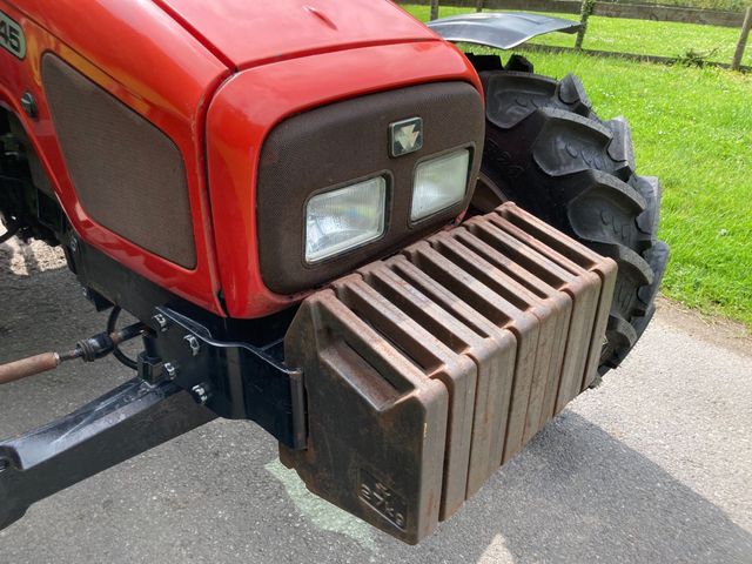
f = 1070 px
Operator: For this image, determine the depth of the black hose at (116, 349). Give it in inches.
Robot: 100 inches
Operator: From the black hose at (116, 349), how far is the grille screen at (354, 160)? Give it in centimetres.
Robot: 86 centimetres
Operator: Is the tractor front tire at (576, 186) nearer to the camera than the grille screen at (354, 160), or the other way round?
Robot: the grille screen
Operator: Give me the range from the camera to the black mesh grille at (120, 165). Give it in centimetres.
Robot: 209 centimetres
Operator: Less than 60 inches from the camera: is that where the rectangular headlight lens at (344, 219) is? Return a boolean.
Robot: false
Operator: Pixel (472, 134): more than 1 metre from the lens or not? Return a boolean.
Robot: true
